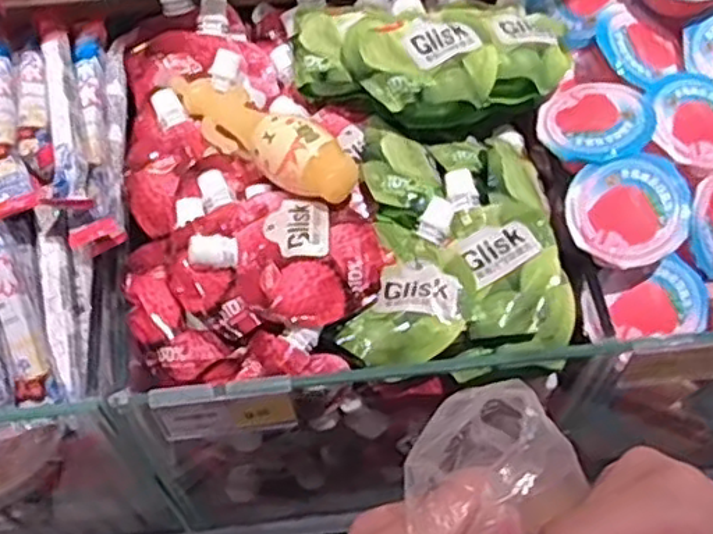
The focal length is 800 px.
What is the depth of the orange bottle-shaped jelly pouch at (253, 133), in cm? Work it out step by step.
Endpoints: (172, 79), (352, 194)
Real size ≈ 14.1 cm
Apparent size = √((352 − 172)² + (194 − 79)²) = 214 px
Depth = focal length × real size ÷ apparent size = 800 × 14.1 ÷ 214 = 52.7 cm
